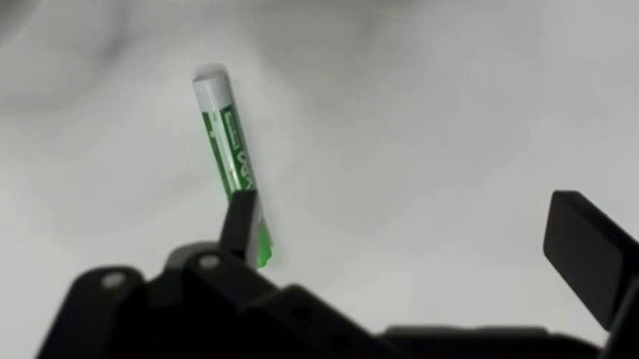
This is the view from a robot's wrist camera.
### Report the point-to-point distance between the green marker near (232, 155) and the spot at pixel (299, 248). In mm, please.
78

### In terms of depth, which comes first from the camera: the green marker near (232, 155) or the spot at pixel (572, 341)?
spot at pixel (572, 341)

### I want to know how far the spot at pixel (579, 225) is from the camera. In mm, please.
144

### What distance is the spot at pixel (621, 100) from the camera at in mm?
326

